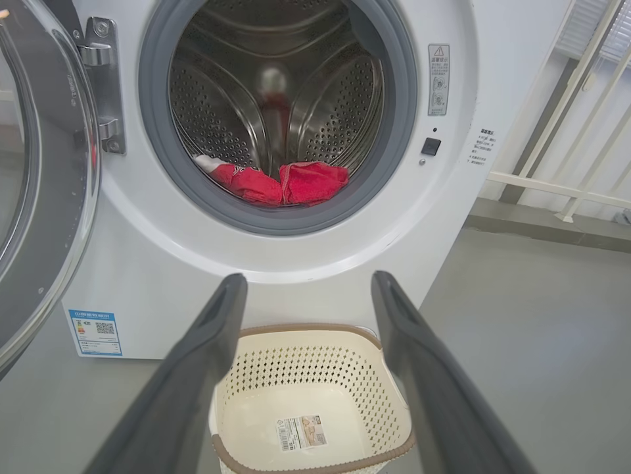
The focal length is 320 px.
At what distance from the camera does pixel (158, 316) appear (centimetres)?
about 50.9 cm
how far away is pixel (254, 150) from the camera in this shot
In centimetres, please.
about 77.3 cm
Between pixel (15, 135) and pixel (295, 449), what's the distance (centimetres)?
about 54.1 cm
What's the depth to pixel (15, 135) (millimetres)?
about 230 mm
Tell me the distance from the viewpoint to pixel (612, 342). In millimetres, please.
about 976 mm
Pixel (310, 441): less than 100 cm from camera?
yes
